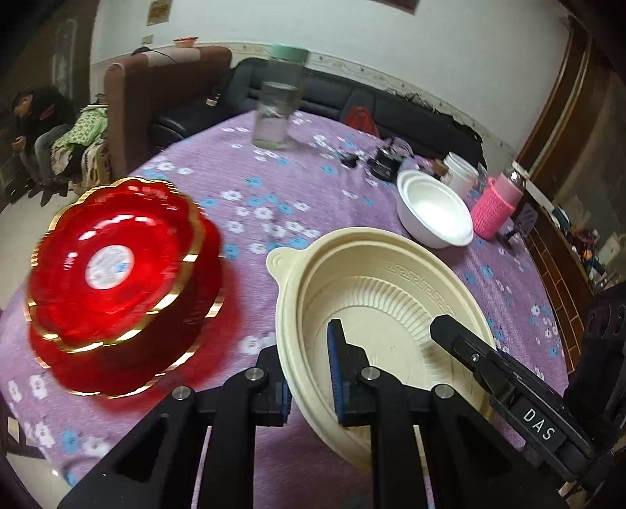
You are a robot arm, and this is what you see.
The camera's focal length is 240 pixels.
Tell me the distance from the viewpoint to pixel (346, 192). -> 37.5cm
Give me the depth of pixel (429, 300). -> 16.5cm
Looking at this photo, is pixel (226, 158) farther from the camera than pixel (486, 320)? Answer yes or no. -> yes
From the camera, how far is pixel (277, 87)? -> 33.1cm
Depth reading at pixel (112, 208)? -> 15.8cm
Pixel (240, 158) is how far from the camera? -> 36.8cm
